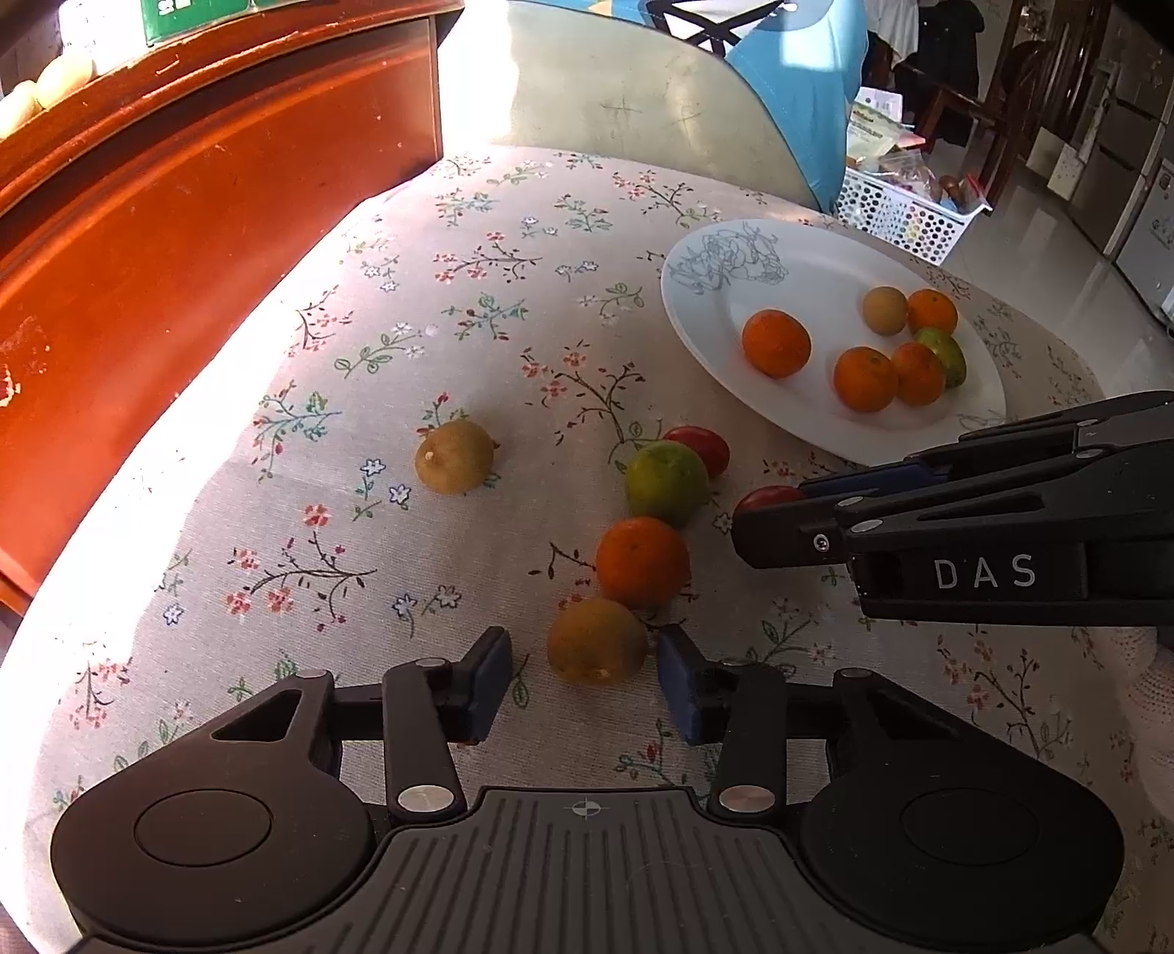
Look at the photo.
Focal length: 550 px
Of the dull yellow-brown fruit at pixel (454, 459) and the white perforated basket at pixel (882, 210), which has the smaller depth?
I'd say the dull yellow-brown fruit.
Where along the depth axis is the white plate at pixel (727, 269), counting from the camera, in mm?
Depth: 279 mm.
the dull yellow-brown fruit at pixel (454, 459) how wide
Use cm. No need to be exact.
My estimate is 3 cm.
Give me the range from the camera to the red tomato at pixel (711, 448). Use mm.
Roughly 202 mm from the viewpoint.
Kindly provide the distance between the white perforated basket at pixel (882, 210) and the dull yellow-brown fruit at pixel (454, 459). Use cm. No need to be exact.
It comes to 125 cm.
